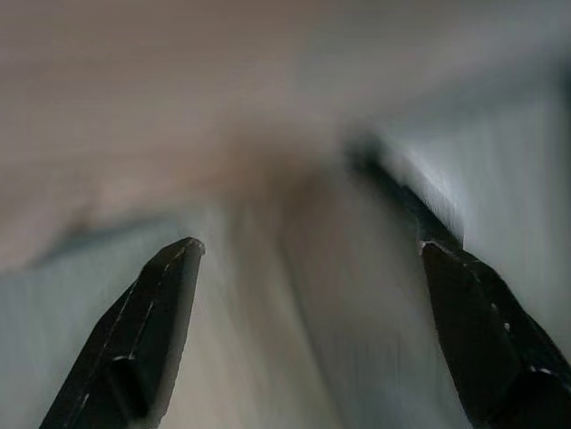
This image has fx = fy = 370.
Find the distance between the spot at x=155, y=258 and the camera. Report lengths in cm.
9.1 cm.
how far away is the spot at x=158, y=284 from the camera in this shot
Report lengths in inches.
3.2 in.
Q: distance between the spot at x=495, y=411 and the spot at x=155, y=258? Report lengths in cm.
8.1 cm.
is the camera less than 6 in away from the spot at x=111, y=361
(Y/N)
Y.
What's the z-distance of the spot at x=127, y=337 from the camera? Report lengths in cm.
7.0 cm.
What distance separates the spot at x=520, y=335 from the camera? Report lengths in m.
0.068 m.
